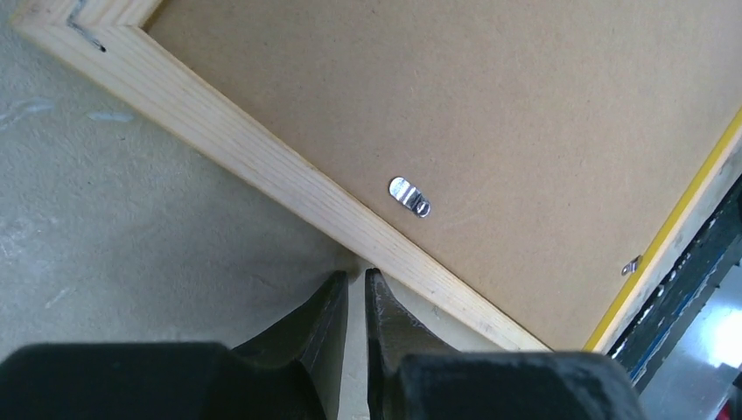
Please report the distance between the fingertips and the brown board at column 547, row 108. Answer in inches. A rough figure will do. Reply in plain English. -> The brown board at column 547, row 108 is located 4 in from the end effector's fingertips.
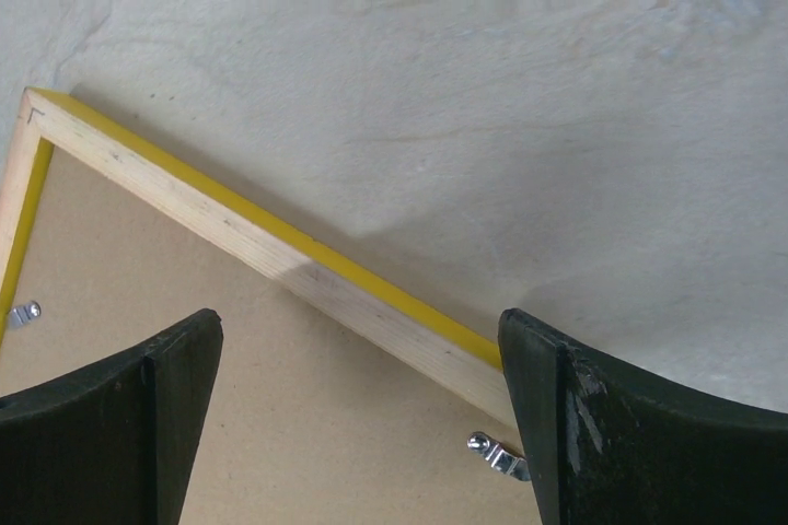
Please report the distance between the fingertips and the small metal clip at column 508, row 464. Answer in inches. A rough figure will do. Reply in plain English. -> The small metal clip at column 508, row 464 is located 3 in from the end effector's fingertips.
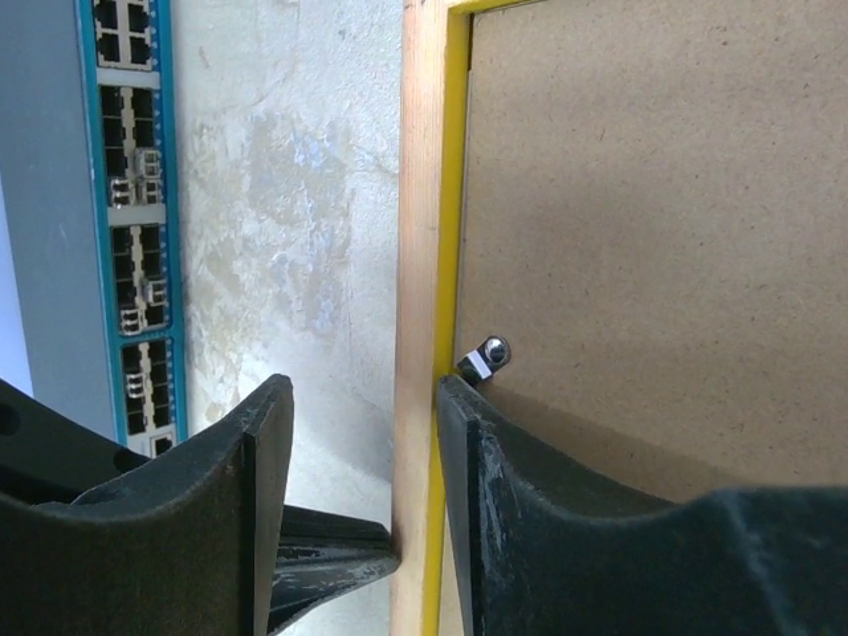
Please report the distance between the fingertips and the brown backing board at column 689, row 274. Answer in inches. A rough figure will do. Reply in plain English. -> The brown backing board at column 689, row 274 is located 3 in from the end effector's fingertips.
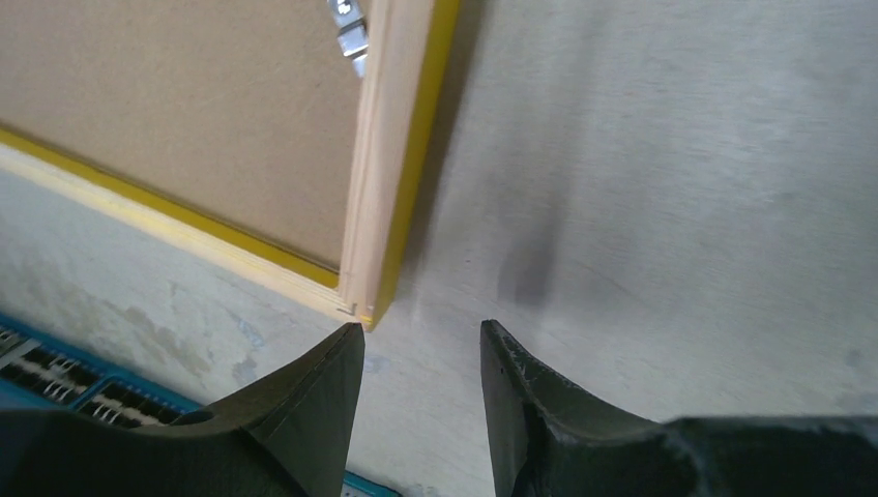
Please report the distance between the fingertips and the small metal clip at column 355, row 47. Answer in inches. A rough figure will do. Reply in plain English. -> The small metal clip at column 355, row 47 is located 3 in from the end effector's fingertips.
